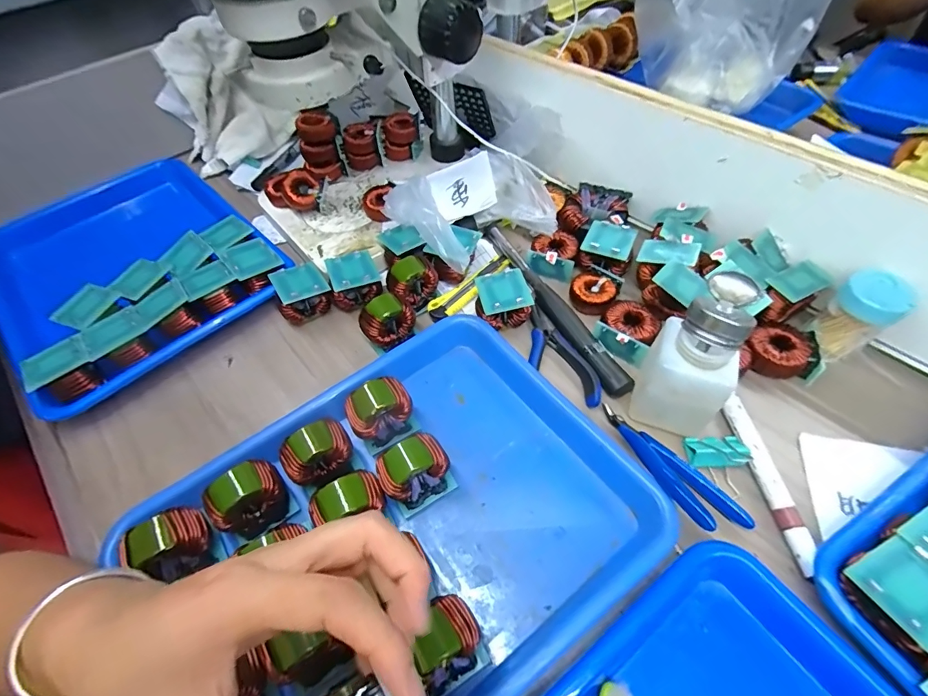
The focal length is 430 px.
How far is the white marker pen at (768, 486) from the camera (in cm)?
31.6
